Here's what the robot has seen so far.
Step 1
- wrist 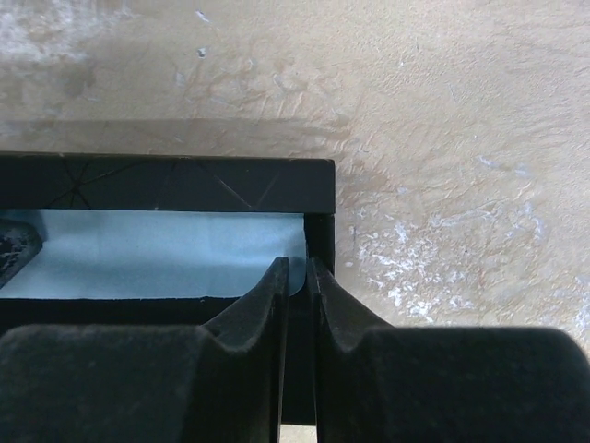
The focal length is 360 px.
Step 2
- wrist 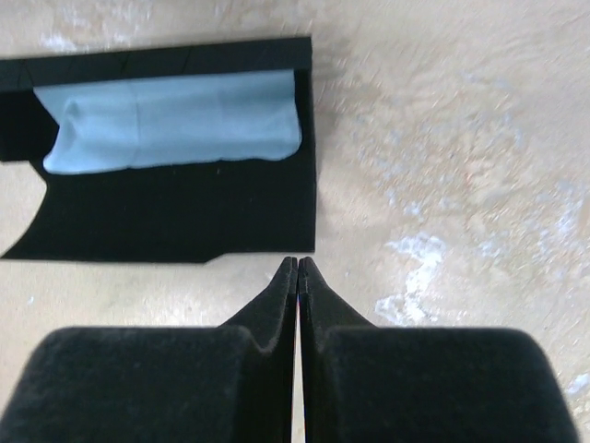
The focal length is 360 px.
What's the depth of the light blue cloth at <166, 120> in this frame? 19.7 cm.
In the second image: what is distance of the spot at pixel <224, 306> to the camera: 21.9 cm.
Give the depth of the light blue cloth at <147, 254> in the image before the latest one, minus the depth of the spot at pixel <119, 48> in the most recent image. -4.4 cm.
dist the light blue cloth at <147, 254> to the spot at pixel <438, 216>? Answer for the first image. 12.9 cm.
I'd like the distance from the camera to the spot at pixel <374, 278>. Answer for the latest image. 20.9 cm.
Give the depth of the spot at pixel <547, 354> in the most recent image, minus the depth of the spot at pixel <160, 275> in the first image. 5.6 cm.
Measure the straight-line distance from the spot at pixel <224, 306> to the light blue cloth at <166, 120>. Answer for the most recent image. 11.2 cm.
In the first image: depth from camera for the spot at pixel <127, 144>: 15.2 cm.
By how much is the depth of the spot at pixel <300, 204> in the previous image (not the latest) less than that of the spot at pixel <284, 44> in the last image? 3.5 cm.
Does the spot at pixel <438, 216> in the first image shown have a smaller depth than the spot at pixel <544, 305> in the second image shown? Yep.
